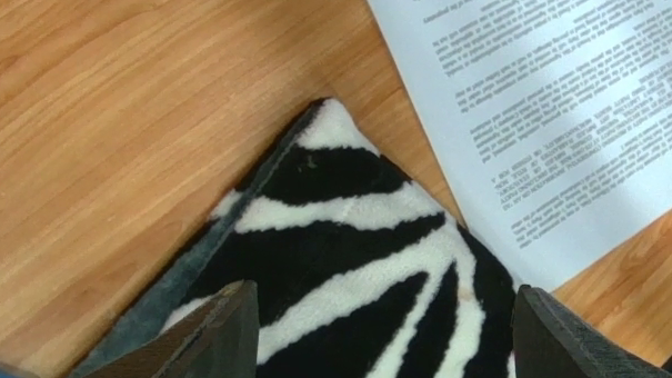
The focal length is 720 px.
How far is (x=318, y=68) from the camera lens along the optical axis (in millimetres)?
364

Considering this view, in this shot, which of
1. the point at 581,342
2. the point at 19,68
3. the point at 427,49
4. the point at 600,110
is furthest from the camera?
the point at 600,110

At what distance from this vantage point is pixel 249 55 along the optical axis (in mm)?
352

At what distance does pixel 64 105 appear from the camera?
327 mm

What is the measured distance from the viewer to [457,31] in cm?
38.5

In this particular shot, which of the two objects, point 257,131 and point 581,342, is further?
point 257,131

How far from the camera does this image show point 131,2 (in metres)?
0.333

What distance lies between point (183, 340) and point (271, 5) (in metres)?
0.268

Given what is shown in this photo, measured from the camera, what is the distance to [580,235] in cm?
42.1

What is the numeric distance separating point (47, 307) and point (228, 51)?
14.3 cm

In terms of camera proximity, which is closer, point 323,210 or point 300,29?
point 323,210

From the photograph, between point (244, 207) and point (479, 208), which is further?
point (479, 208)

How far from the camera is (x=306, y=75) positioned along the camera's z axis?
36.2 cm

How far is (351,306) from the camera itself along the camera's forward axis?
1.070 feet

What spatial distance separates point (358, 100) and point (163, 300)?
0.137m

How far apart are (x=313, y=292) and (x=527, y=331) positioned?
0.201 m

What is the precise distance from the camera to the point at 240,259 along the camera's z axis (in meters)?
0.332

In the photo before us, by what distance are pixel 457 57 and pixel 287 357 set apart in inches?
7.17

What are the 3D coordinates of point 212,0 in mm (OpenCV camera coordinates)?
(-57, -88, 345)

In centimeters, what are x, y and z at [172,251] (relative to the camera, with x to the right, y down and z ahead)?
(-7.6, 3.0, 34.7)

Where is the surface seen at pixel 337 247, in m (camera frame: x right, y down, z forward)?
(0.001, 0.027, 0.332)

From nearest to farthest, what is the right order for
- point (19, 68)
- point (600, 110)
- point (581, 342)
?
point (581, 342) → point (19, 68) → point (600, 110)

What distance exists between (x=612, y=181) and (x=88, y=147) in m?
0.294
